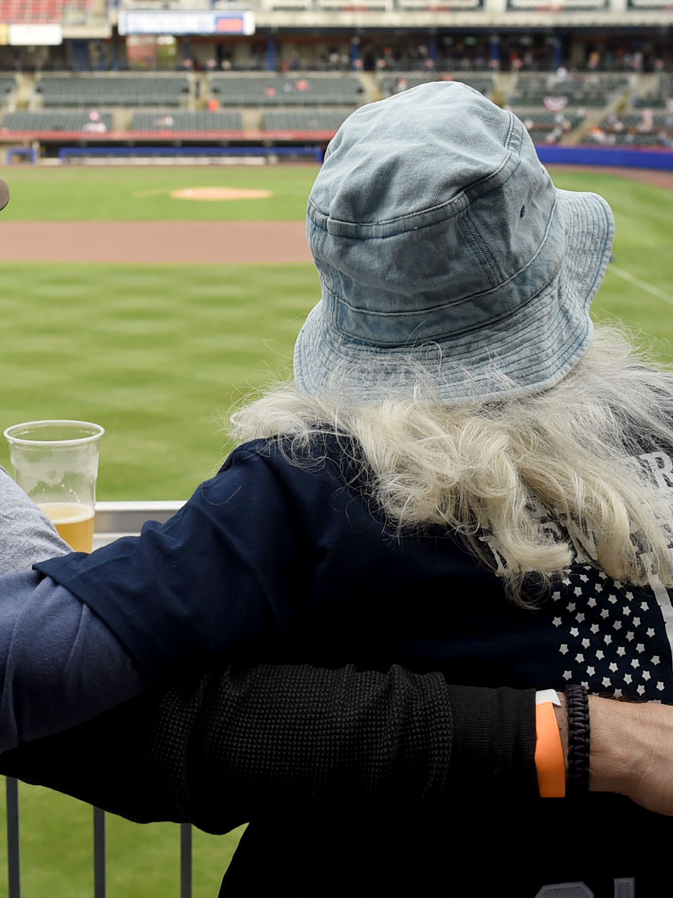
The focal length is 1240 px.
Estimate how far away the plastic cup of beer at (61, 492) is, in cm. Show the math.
Edge pixels: (76, 420), (77, 551)
Actual size ~ 20.6 cm
Apparent size = sqrt((77 - 76)**2 + (551 - 420)**2) = 131 px
Depth = focal length * actual size / apparent size = 1240 * 20.6 / 131 = 195.0 cm
